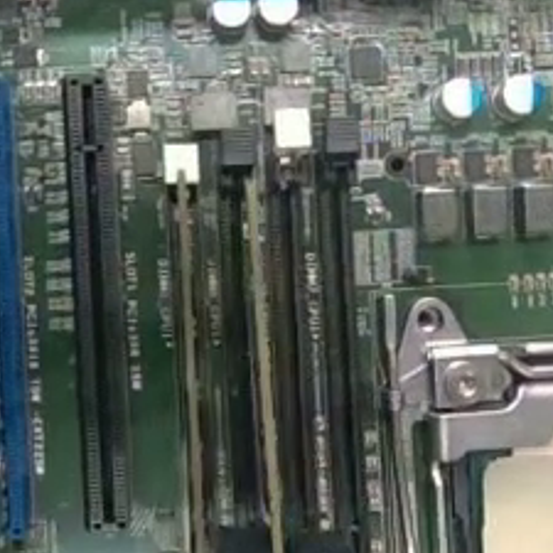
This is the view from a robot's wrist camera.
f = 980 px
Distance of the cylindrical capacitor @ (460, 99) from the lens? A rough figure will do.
Approx. 195 mm.
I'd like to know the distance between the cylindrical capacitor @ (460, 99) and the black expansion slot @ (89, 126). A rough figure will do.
Approx. 74 mm.
